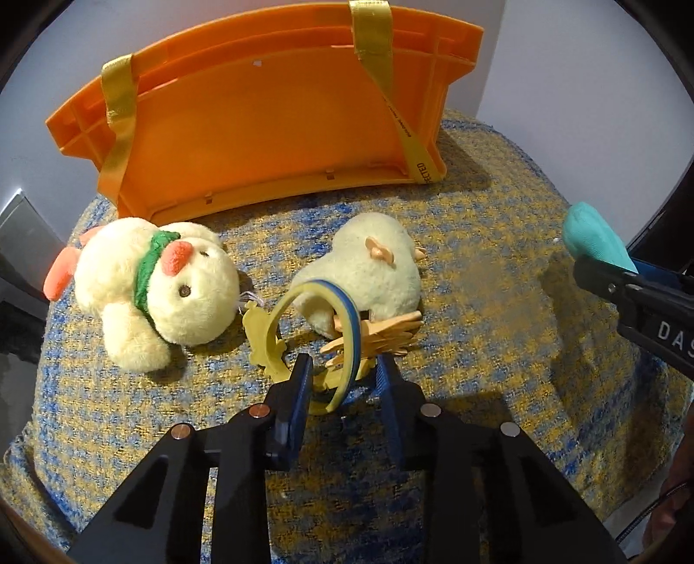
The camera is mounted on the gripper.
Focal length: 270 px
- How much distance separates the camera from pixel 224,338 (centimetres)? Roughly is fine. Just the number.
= 15
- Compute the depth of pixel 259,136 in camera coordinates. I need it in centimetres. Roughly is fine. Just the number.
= 15
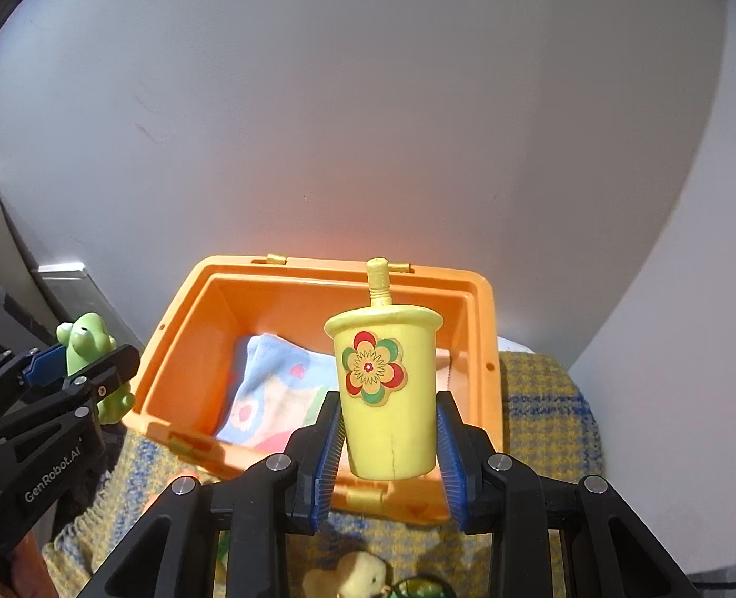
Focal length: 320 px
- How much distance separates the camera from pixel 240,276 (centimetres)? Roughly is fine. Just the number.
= 32
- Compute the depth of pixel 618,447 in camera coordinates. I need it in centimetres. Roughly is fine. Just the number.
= 26
